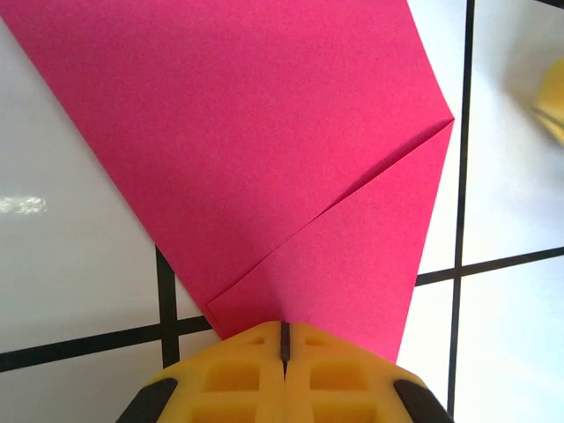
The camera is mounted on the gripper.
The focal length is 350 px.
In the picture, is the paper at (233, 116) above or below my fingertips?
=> The paper at (233, 116) appears above the fingertips in the picture.
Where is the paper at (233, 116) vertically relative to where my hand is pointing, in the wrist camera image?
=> Nudge it 2.2 inches up.
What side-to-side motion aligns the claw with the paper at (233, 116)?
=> Roughly 0.5 inches to the left.
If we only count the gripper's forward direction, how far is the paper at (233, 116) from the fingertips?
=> 0.6 inches from the fingertips.
